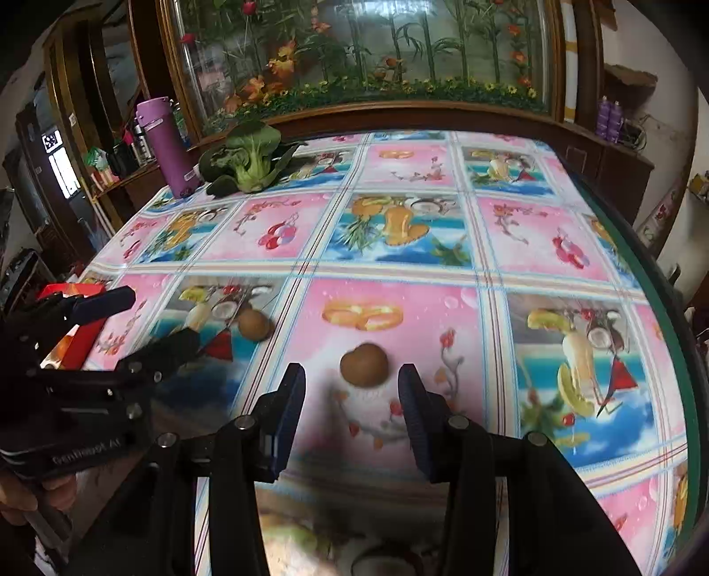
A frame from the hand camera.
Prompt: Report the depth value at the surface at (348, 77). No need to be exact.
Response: Estimated at 35 inches.

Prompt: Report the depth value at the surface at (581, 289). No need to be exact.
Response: Estimated at 6 inches.

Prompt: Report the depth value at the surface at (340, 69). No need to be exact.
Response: Estimated at 34 inches.

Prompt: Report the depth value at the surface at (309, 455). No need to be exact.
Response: Estimated at 5 inches.

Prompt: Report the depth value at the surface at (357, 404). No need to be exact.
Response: Estimated at 5 inches.

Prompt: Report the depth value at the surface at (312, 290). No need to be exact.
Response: Estimated at 8 inches.

